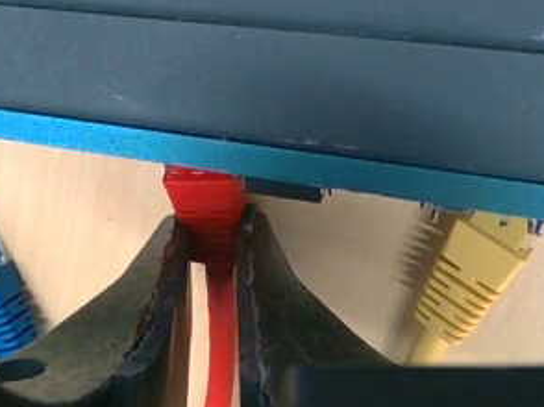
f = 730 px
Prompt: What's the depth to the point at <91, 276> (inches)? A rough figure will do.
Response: 7

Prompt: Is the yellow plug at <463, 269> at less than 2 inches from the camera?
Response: no

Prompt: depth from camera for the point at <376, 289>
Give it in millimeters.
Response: 147

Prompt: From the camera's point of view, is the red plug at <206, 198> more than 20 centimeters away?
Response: no

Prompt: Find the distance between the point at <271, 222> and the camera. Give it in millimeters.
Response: 146

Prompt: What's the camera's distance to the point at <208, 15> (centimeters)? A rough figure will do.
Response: 8

